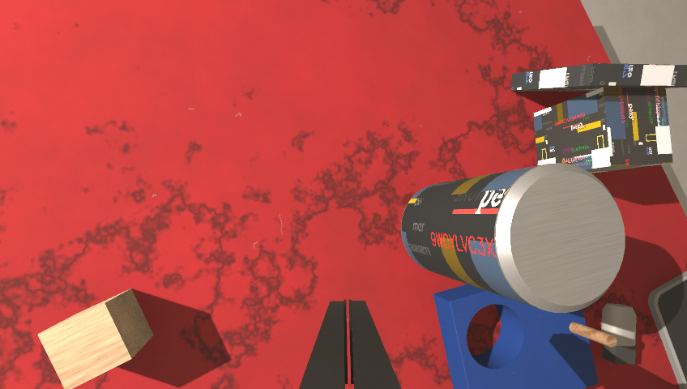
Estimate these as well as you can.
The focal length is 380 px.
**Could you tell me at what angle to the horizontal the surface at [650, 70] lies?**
16°

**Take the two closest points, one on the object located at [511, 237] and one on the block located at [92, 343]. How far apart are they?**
17.5cm

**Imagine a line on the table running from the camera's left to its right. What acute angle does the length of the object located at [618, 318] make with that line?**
84°

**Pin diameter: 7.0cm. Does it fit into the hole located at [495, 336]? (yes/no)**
no

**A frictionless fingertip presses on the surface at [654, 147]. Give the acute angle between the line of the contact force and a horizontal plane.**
90°

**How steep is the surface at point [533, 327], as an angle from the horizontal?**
0°

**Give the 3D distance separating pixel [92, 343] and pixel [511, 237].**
21.3cm

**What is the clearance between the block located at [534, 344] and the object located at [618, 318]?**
2.7cm

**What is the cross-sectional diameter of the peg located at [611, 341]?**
0.8cm

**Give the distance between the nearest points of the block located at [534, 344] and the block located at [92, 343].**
19.1cm

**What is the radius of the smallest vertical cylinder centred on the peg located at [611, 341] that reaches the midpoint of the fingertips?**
20.0cm

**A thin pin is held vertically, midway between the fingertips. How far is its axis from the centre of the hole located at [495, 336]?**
14.2cm

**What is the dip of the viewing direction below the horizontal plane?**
78°

